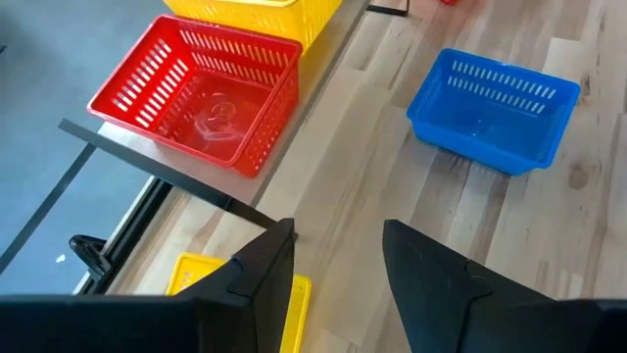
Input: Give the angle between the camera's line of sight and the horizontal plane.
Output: 64°
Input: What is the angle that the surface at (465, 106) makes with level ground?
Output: 2°
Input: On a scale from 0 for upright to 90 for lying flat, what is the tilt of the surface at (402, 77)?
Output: 90°
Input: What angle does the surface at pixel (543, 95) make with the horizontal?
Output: 82°
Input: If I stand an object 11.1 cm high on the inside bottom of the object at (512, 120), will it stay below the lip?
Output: no
